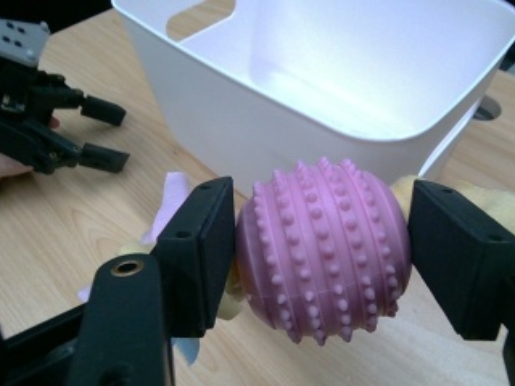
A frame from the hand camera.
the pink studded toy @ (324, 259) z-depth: 9 cm
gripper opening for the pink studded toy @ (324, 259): 5 cm
